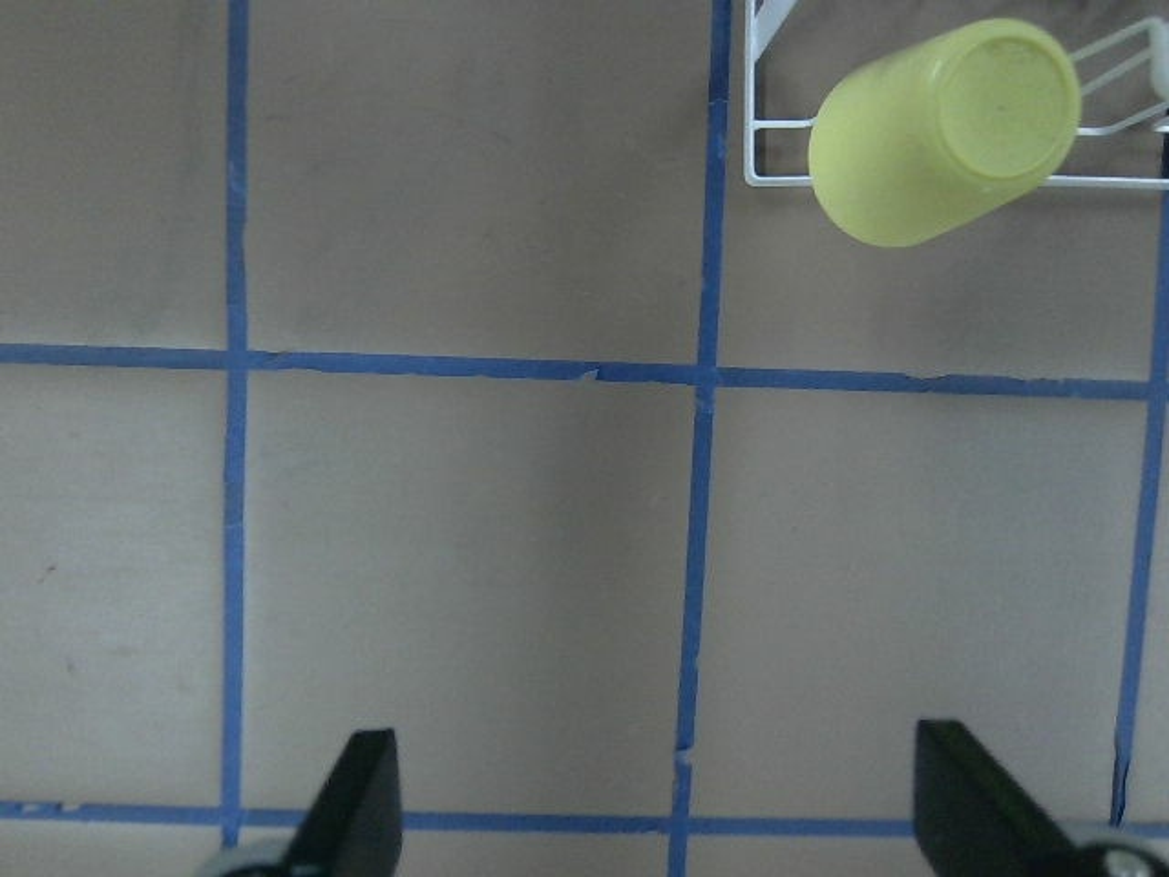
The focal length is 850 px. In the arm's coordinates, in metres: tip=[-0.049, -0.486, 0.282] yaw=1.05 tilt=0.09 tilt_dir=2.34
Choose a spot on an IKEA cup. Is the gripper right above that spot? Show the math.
IKEA cup: pixel (952, 126)
Going straight down, the gripper lands at: (600, 537)
Offset right in the image ~ 0.111 m
Offset up in the image ~ 0.152 m
Image right, in the arm's axes = (cos(yaw), sin(yaw)) = (cos(1.05), sin(1.05)) = (0.498, 0.867)
Image up, in the arm's axes = (-sin(yaw), cos(yaw)) = (-0.867, 0.498)
Move = offset right * image right + offset up * image up = 0.111 * (0.498, 0.867) + 0.152 * (-0.867, 0.498) = (-0.077, 0.172) m
Target = tip + move = (-0.049, -0.486) + (-0.077, 0.172) = (-0.126, -0.314) m
Length of the move = sqrt((-0.077)**2 + 0.172**2) = 0.188 m
Lined up (within 0.02 m)? 0.188 >= 0.02, so no
